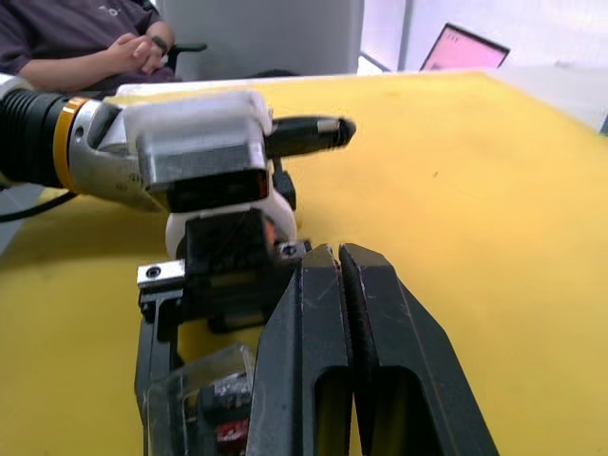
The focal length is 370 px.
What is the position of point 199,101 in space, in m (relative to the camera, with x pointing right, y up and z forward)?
(-0.034, 0.041, 0.122)

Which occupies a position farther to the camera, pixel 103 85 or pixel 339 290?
pixel 103 85

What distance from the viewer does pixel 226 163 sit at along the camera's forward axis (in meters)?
0.116

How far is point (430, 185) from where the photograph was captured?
28.9 centimetres

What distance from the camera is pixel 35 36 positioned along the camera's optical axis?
899 mm

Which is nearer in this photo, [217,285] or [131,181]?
[217,285]

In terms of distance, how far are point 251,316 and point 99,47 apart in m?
1.072

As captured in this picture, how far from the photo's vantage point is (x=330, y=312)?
0.066 meters

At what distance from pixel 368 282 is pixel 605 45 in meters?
0.952

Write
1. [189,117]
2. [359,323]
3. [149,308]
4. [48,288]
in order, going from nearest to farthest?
[359,323] < [189,117] < [149,308] < [48,288]

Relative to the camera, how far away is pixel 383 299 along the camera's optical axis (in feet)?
0.231

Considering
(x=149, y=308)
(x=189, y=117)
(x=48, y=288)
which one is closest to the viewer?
(x=189, y=117)

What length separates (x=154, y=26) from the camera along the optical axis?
46.27 inches

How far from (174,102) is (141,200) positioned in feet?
0.414

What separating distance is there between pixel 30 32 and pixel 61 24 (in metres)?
0.072

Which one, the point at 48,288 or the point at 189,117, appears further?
the point at 48,288

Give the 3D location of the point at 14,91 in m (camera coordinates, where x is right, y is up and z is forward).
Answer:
(-0.168, 0.078, 0.214)

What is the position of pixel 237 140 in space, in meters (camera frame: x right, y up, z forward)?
(-0.021, 0.027, 0.117)

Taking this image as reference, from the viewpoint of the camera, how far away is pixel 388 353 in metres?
0.060

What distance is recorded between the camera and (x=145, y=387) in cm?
13.2

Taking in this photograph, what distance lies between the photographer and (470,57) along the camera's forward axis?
957 millimetres

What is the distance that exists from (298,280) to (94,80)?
108.7 cm
